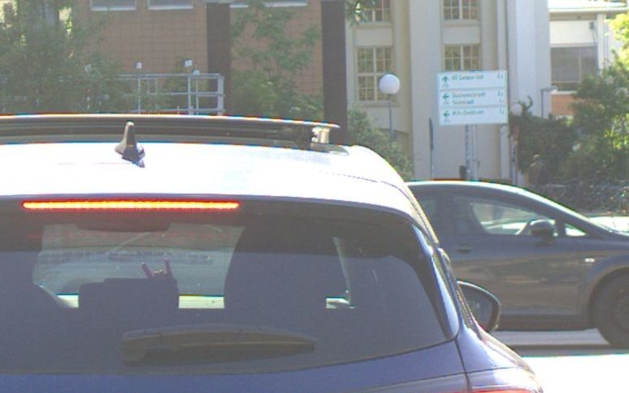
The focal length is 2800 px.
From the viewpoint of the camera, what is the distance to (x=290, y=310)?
201 inches

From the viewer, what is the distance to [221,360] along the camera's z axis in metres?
4.97

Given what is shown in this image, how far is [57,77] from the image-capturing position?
1612 inches

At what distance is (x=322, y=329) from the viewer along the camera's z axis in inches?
196

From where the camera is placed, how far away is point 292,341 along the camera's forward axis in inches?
196

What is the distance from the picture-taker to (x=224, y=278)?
5012mm

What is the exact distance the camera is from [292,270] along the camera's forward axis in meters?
5.15

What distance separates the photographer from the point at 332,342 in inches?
198

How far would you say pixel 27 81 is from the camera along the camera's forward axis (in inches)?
1659
